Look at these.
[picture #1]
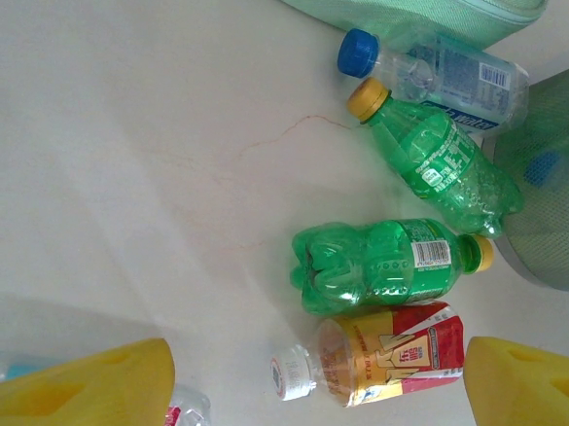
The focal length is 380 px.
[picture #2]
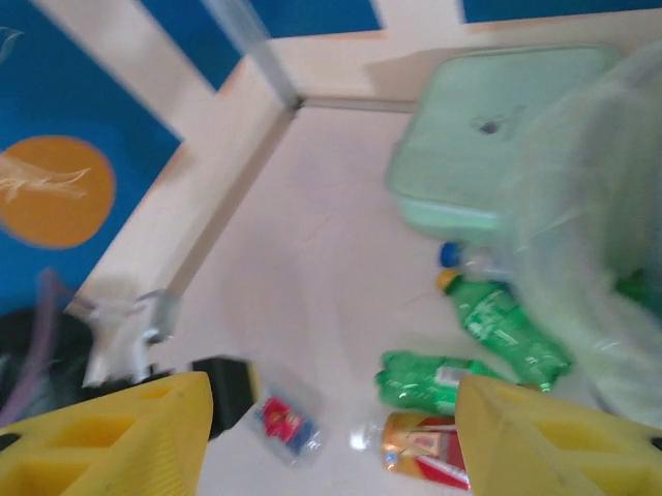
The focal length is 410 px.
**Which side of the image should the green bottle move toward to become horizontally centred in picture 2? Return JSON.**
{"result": "left"}

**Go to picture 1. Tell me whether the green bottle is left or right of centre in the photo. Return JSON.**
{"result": "right"}

